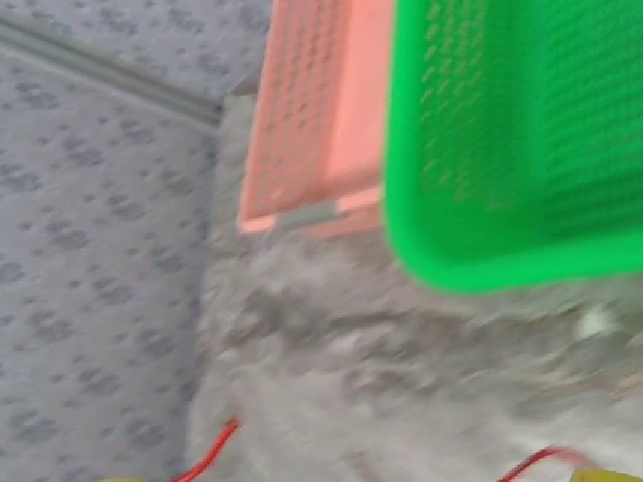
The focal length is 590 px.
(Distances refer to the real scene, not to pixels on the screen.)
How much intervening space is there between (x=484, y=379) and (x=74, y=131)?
0.644 m

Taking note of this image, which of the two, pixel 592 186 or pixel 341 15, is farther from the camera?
pixel 341 15

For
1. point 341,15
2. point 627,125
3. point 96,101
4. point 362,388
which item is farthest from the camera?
point 96,101

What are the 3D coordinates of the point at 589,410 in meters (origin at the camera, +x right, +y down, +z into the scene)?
(0.145, 0.092, 0.304)

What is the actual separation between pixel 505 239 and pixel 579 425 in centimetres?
11.2

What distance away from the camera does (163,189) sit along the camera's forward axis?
2.762 feet

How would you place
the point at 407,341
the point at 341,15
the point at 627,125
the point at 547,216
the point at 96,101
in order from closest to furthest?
the point at 627,125, the point at 547,216, the point at 407,341, the point at 341,15, the point at 96,101

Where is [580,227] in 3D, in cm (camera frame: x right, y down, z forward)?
(14.9, -0.8, 33.1)

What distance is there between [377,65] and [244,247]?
0.264 metres

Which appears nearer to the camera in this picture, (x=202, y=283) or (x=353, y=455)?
(x=353, y=455)

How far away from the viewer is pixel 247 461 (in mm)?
573

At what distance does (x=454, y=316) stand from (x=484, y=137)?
0.122m

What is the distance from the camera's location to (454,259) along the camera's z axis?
0.290 meters

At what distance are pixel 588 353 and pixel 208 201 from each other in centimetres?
66.0

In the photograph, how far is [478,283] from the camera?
0.266 m

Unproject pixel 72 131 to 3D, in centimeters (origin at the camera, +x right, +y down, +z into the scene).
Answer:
(-32.3, -14.2, 78.9)

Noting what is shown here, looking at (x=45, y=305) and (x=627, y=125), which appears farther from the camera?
(x=45, y=305)

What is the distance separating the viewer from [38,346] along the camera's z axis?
69.0 cm

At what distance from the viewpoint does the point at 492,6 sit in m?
0.390

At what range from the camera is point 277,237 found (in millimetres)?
632

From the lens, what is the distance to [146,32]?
2.534 feet

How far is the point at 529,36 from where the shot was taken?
1.273ft

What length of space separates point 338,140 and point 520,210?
0.820 feet
